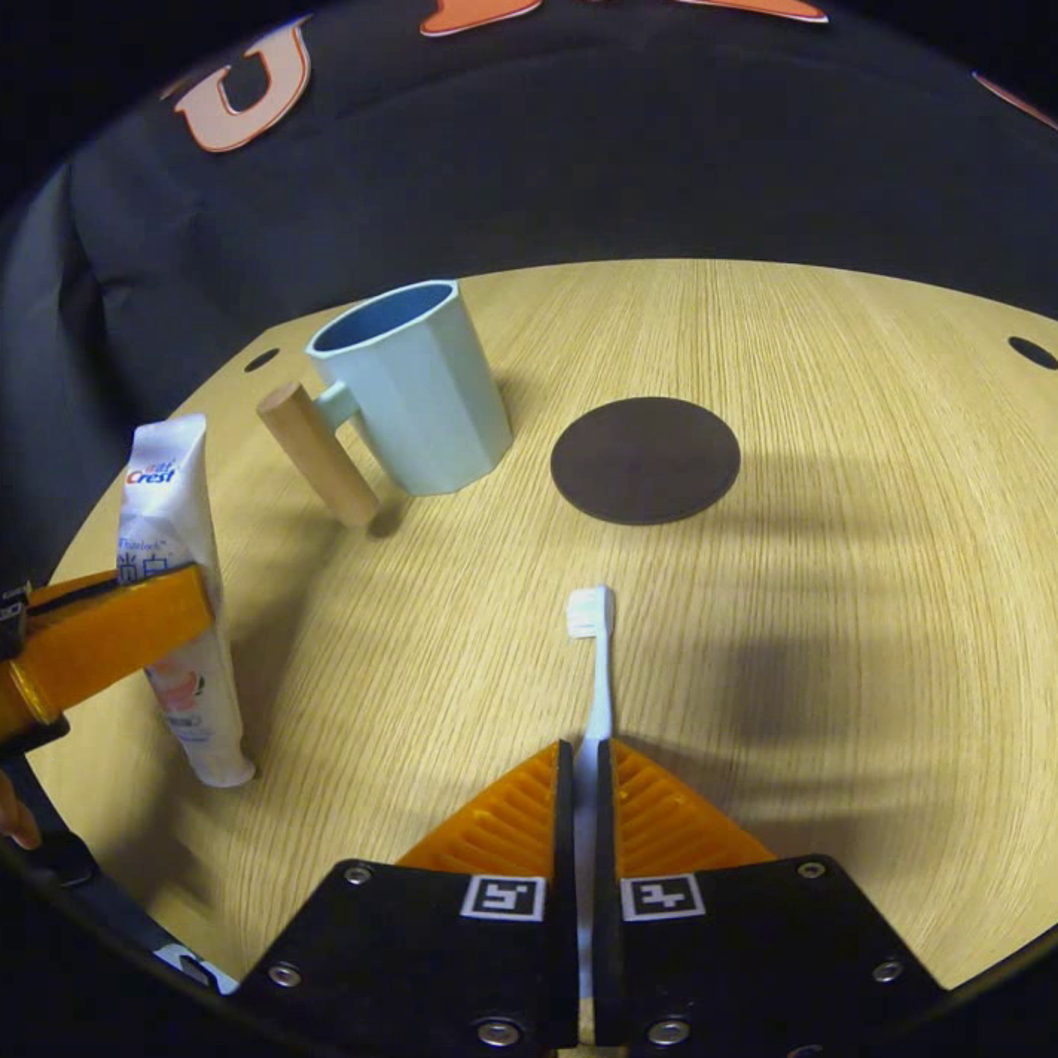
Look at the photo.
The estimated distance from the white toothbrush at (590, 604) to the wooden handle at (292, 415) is 13 cm.
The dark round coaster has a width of 9 cm.
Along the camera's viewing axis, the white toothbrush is 17 cm out.
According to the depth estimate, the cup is 16 cm from the camera.
